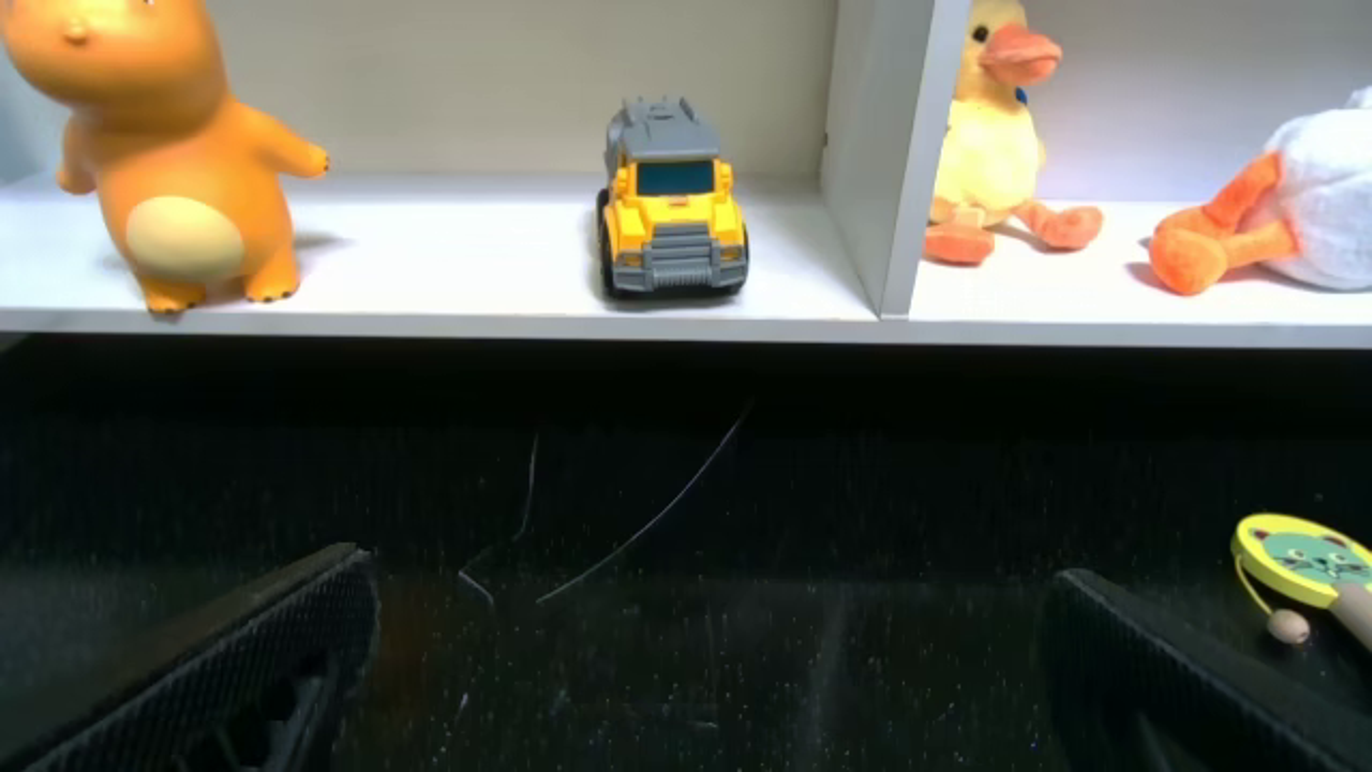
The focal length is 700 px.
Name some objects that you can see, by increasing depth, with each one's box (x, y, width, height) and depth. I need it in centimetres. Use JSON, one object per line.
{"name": "orange dinosaur toy", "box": [0, 0, 328, 313], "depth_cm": 26.9}
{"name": "yellow toy truck", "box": [596, 99, 154, 199], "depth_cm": 28.1}
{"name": "white plush toy", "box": [1149, 88, 223, 206], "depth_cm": 29.7}
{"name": "yellow duck plush toy", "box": [926, 0, 176, 266], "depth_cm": 33.9}

